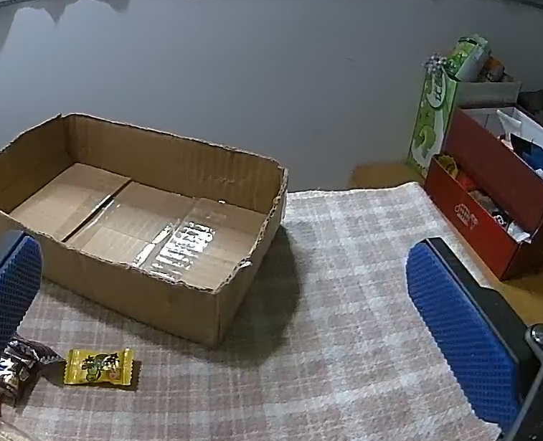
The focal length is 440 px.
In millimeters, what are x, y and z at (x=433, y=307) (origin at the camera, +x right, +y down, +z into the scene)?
(40, 23, 104)

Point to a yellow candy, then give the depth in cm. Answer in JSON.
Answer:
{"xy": [102, 369], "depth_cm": 27.0}

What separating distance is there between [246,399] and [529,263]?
2.069 ft

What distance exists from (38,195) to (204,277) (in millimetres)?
201

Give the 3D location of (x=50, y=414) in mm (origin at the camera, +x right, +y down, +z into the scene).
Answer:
(-134, 135, 242)

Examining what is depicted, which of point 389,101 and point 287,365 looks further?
point 389,101

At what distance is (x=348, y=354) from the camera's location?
0.31 meters

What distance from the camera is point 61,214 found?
0.39m

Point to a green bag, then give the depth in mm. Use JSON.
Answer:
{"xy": [440, 103], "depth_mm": 859}

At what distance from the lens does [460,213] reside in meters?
0.80

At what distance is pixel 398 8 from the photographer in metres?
0.78

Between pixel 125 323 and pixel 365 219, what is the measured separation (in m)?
0.25

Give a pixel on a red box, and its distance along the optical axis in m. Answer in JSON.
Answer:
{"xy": [504, 211], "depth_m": 0.734}

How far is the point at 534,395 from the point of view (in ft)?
0.21

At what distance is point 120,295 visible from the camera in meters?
0.30

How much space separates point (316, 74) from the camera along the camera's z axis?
83.1cm

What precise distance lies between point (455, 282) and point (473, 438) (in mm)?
224

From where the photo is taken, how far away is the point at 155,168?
1.427 feet

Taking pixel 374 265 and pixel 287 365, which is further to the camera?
pixel 374 265

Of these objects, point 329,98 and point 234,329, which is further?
point 329,98
